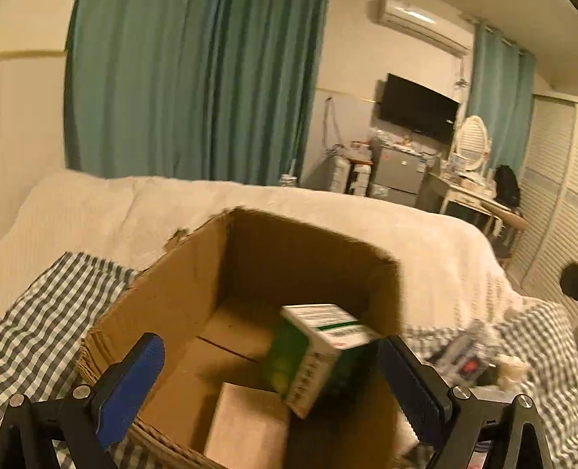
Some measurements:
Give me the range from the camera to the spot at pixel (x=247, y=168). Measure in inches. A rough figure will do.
90 in.

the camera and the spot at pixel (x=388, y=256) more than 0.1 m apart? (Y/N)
Y.

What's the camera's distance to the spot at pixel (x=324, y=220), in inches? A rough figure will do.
21 in.

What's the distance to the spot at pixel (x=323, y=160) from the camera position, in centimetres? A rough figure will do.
218 cm.

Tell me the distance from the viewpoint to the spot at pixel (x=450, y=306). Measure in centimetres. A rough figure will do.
43 cm.

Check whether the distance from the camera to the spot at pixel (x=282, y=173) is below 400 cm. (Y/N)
Y.

